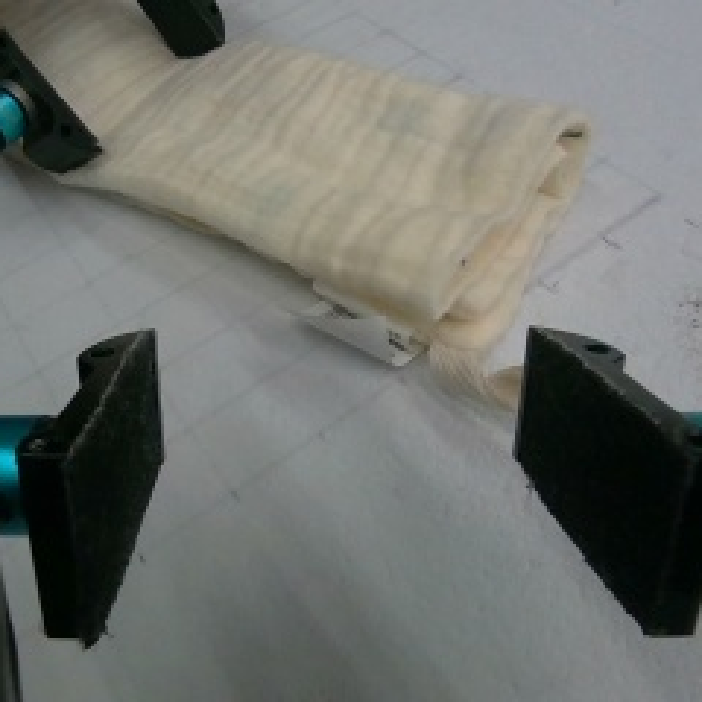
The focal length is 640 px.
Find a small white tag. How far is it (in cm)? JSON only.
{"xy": [337, 317], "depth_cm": 15.7}
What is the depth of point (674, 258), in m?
0.164
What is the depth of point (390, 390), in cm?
15.1
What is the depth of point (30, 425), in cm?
7.8
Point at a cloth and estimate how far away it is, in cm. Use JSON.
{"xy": [393, 182], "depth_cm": 17.0}
